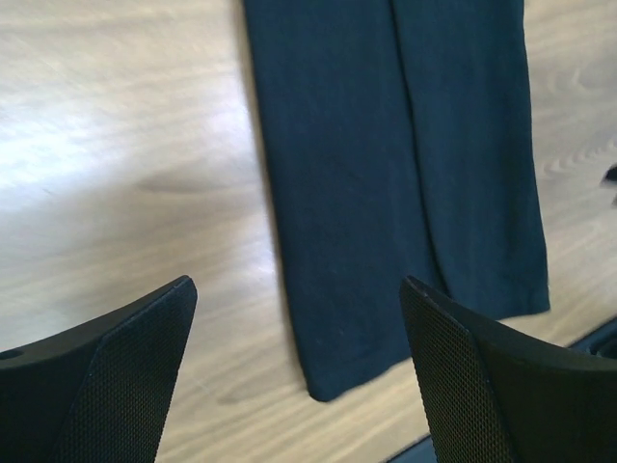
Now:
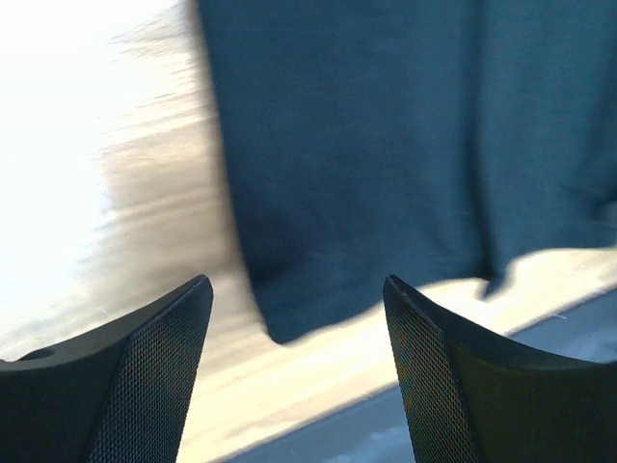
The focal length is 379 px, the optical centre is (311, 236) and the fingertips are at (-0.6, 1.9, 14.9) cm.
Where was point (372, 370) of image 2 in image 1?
[401, 423]
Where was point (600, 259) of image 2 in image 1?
[544, 327]
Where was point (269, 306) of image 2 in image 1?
[312, 370]
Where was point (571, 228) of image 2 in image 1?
[510, 302]
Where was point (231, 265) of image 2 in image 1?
[285, 343]
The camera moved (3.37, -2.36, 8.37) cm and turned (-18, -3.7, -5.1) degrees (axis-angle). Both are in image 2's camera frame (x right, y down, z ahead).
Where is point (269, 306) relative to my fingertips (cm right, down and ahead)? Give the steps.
Match in image 1: (312, 370)
Lens distortion: small
Without the rotation = (312, 370) rotated by (18, 3.7, 5.1) degrees = (330, 247)
Parallax in x = 330 − 269 = 61 px
Pixels from centre = 330 − 311 = 19 px
Depth = (focal length × move right − pixels from centre × move ahead) ÷ parallax = (379 × 3.37 − 19 × 8.37) ÷ 61 = (1277.23 − 159.03) ÷ 61 = 1118.2 ÷ 61 = 18.3 cm
Right of the camera = (x − centre x) × depth ÷ focal length = (269 − 311) × 18.3 ÷ 379 = -2.0 cm
Down from the camera = (y − centre y) × depth ÷ focal length = (306 − 236) × 18.3 ÷ 379 = 3.4 cm
From the fingertips = (right, down, depth) − fingertips = (-2.0, 3.4, 18.3) − (-0.6, 1.9, 14.9) = (-1.4, 1.5, 3.4) cm
Would closing now pinch that exact spot? no
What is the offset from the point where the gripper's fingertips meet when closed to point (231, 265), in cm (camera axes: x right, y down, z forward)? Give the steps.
Match in image 1: (285, 343)
Lens distortion: small
Without the rotation = (285, 343) rotated by (18, 3.7, 5.1) degrees = (306, 220)
Parallax in x = 306 − 231 = 75 px
Pixels from centre = 306 − 311 = -5 px
Depth = (focal length × move right − pixels from centre × move ahead) ÷ parallax = (379 × 3.37 − (-5) × 8.37) ÷ 75 = (1277.23 − (-41.85)) ÷ 75 = 1319.08 ÷ 75 = 17.6 cm
Right of the camera = (x − centre x) × depth ÷ focal length = (231 − 311) × 17.6 ÷ 379 = -3.7 cm
Down from the camera = (y − centre y) × depth ÷ focal length = (265 − 236) × 17.6 ÷ 379 = 1.3 cm
From the fingertips = (right, down, depth) − fingertips = (-3.7, 1.3, 17.6) − (-0.6, 1.9, 14.9) = (-3.1, -0.6, 2.7) cm
Would closing now pinch that exact spot? no
